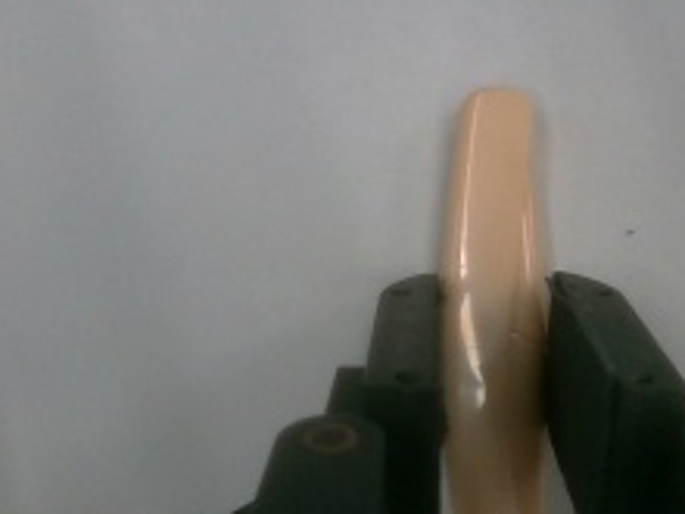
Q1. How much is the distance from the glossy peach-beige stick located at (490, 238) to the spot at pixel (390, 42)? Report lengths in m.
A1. 0.048 metres

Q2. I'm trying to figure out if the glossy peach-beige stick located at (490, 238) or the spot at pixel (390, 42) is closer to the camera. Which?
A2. the glossy peach-beige stick located at (490, 238)

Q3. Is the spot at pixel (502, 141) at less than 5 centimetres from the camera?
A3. nope

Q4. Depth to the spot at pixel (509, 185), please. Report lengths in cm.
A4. 9.0 centimetres

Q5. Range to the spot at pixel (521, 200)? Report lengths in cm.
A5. 9.0 centimetres

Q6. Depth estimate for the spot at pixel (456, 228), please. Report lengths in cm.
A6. 9.0 centimetres

